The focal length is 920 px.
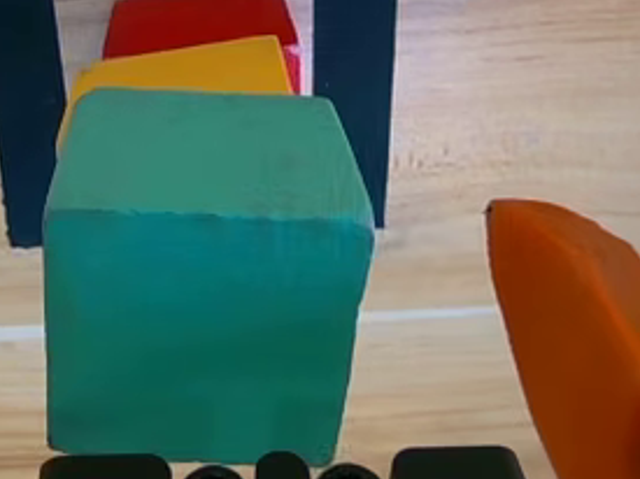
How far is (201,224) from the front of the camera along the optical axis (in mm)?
110

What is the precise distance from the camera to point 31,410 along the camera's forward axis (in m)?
0.273

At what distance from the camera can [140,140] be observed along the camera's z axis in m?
0.122

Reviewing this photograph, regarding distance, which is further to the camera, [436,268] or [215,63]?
[436,268]

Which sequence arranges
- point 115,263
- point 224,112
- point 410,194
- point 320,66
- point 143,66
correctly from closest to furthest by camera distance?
1. point 115,263
2. point 224,112
3. point 143,66
4. point 320,66
5. point 410,194

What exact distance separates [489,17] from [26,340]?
15.4 centimetres

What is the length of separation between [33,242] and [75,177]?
5.51 inches

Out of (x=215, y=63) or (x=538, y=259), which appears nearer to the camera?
(x=538, y=259)

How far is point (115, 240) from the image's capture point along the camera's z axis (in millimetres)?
109

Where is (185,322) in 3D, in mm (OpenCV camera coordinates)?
(-17, 10, 115)

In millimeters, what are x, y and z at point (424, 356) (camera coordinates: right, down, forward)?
(29, 34, 279)

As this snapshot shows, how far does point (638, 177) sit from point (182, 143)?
166 millimetres

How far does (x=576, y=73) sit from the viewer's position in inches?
9.33

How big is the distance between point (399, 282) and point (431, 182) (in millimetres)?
32

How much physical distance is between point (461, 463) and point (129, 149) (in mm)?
60

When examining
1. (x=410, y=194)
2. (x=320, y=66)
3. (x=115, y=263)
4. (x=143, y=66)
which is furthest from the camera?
(x=410, y=194)

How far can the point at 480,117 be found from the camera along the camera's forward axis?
24.0 cm

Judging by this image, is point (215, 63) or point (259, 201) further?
point (215, 63)

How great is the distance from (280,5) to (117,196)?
0.372 ft

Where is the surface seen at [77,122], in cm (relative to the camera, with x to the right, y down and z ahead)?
(-3.4, -1.6, 12.4)

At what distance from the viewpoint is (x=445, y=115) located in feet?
0.782

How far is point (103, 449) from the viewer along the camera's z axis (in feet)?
0.402

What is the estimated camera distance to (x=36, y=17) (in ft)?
0.692
